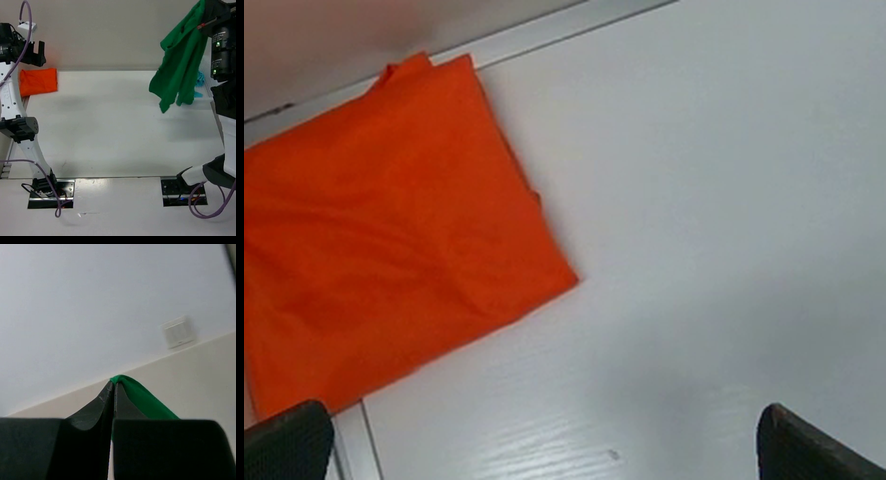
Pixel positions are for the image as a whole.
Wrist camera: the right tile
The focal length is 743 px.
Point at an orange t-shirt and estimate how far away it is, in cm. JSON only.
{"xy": [371, 242], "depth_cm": 48.2}
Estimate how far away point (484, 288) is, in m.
0.483
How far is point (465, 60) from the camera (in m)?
0.481
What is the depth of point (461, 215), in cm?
48.1
